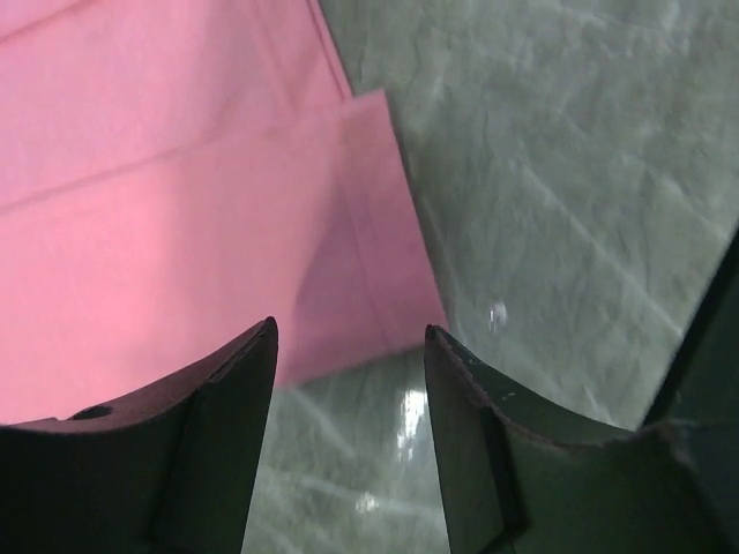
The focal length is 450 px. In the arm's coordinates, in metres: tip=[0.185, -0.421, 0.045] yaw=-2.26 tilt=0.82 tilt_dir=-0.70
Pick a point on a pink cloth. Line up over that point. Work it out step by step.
Pink cloth: pixel (199, 184)
Spot straight below the gripper: (352, 320)
Offset right in the picture ≈ -0.059 m
Offset up in the picture ≈ 0.053 m
Picture right, in the arm's axes = (cos(yaw), sin(yaw)) = (cos(-2.26), sin(-2.26)) = (-0.636, -0.772)
Picture up, in the arm's axes = (-sin(yaw), cos(yaw)) = (0.772, -0.636)
Move = offset right × picture right + offset up × picture up = -0.059 × (-0.636, -0.772) + 0.053 × (0.772, -0.636) = (0.078, 0.012) m
New position = tip + move = (0.185, -0.421) + (0.078, 0.012) = (0.263, -0.409) m
Distance to move = √(0.078² + 0.012²) = 0.079 m
Lined up before the move (within 0.02 m)? 0.079 ≥ 0.02, so no
